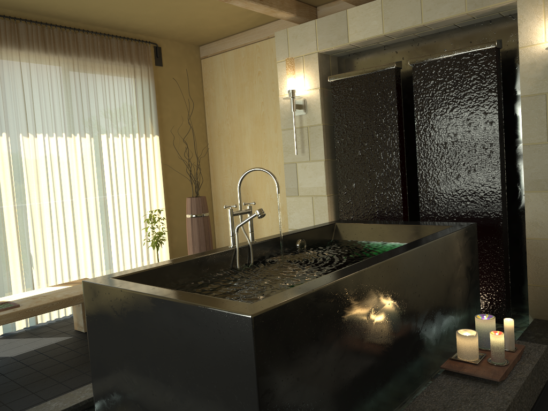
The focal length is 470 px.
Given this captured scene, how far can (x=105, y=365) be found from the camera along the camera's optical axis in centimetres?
210

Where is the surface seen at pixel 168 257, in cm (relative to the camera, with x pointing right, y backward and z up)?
(-113, -506, -63)

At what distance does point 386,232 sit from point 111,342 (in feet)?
6.45

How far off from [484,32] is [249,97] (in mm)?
2406

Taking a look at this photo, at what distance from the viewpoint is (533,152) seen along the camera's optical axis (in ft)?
10.0

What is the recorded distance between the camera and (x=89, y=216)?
4.38 metres

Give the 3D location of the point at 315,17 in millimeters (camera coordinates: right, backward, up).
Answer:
(383, -4387, 1672)

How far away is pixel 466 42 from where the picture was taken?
3545 millimetres

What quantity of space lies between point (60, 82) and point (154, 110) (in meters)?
0.99

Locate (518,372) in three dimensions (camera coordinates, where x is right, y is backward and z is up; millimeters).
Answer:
(1104, -2145, -786)

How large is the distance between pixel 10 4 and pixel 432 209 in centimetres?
370

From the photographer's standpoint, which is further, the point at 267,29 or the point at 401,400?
the point at 267,29

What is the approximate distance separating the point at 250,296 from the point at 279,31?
2.92 metres

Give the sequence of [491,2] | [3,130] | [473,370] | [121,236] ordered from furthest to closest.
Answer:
1. [121,236]
2. [3,130]
3. [491,2]
4. [473,370]

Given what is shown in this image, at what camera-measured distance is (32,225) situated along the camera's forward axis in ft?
13.2

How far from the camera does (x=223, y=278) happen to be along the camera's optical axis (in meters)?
2.51

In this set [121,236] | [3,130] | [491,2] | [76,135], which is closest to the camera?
[491,2]

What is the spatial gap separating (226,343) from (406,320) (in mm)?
1078

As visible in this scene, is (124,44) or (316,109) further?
(124,44)

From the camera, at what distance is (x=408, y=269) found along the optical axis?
7.55 feet

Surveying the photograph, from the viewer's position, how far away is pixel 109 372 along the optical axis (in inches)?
81.9

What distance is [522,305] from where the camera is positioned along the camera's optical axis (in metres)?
3.47

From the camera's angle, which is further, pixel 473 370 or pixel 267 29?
pixel 267 29
